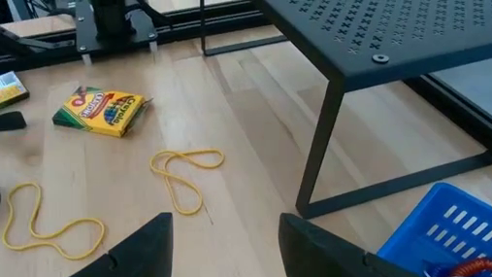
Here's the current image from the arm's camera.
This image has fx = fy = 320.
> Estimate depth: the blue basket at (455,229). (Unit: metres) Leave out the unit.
0.251
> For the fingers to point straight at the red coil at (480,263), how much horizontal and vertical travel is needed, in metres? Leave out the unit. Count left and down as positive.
-0.200, 0.090
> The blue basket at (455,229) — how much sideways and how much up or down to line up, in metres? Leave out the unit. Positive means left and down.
-0.194, 0.074
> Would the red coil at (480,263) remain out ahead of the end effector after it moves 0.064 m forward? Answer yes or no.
Yes
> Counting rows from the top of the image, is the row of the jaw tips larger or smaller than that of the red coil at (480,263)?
Smaller
